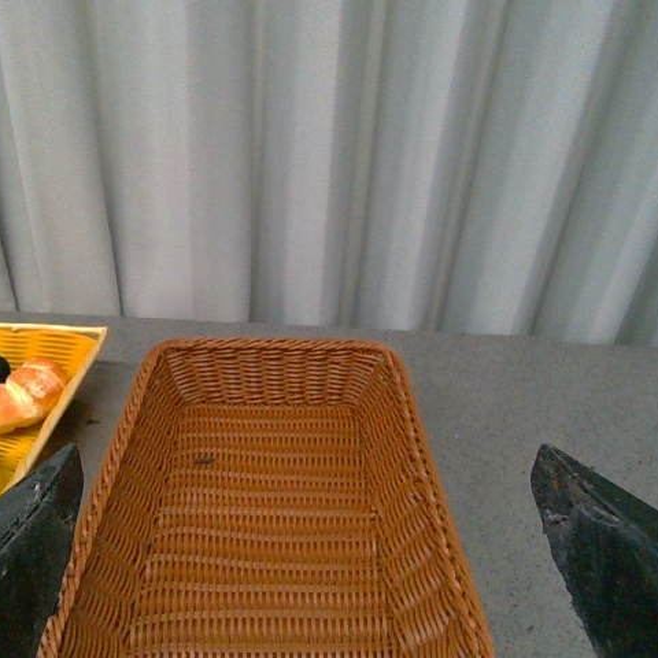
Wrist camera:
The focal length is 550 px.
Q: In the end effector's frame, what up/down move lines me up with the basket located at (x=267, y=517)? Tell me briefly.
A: Move the gripper 266 millimeters down.
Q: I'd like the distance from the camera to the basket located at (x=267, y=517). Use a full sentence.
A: The z-distance from the camera to the basket located at (x=267, y=517) is 425 millimeters.
